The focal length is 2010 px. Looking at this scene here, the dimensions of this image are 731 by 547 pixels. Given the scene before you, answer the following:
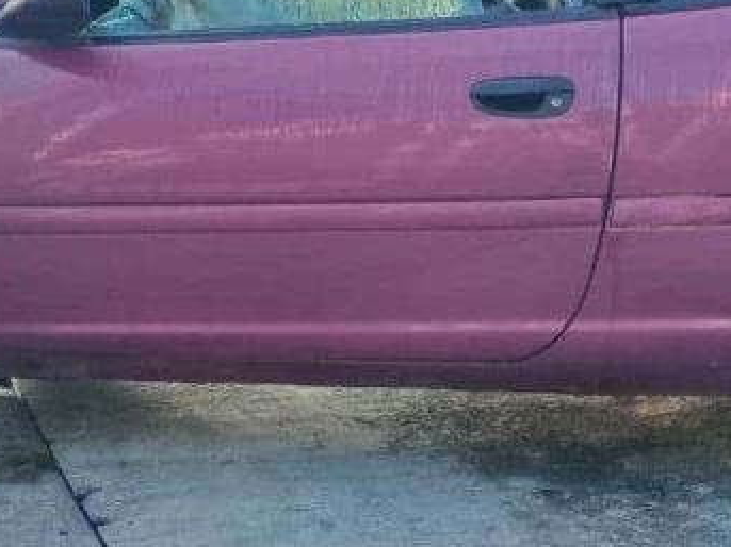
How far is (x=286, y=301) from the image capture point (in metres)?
4.43

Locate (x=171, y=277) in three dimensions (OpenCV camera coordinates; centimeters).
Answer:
(-43, 1, 446)

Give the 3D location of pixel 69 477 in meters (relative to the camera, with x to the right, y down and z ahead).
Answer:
(-0.71, 0.49, 4.82)

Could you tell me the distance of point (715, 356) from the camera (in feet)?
14.2

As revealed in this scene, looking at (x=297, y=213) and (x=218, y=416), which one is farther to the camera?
(x=218, y=416)

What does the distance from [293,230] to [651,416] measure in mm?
1381

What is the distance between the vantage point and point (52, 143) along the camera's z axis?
4.46 meters

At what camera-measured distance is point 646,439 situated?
5.11 m

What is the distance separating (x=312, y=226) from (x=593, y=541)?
36.1 inches

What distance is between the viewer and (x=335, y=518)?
453 cm

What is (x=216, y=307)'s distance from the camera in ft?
14.7

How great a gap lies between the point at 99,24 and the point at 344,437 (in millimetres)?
1258

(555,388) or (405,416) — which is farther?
(405,416)

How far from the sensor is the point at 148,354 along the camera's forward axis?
15.0ft

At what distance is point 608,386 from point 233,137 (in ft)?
3.25

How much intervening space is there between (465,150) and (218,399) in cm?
148

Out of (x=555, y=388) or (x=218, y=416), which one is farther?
(x=218, y=416)

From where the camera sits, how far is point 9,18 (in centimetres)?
448

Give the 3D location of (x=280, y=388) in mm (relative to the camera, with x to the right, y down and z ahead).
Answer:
(-237, 320, 5603)

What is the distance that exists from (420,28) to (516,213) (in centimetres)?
46

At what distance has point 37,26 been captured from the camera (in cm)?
446
